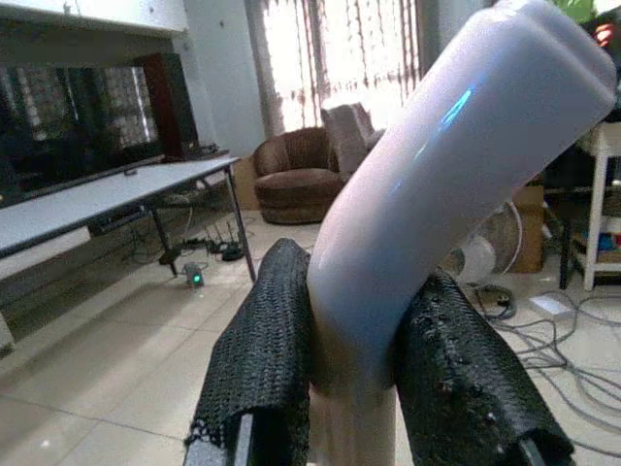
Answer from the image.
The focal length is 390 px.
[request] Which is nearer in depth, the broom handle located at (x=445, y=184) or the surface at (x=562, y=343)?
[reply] The broom handle located at (x=445, y=184) is nearer the lens.
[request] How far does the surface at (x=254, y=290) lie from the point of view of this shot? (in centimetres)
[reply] Its depth is about 9 centimetres.
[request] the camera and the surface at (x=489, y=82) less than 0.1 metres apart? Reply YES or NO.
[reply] YES.
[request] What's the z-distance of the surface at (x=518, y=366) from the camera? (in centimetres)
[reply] Roughly 6 centimetres.
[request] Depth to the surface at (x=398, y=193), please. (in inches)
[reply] Looks like 3 inches.
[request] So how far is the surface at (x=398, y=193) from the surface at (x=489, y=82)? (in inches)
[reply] roughly 1 inch
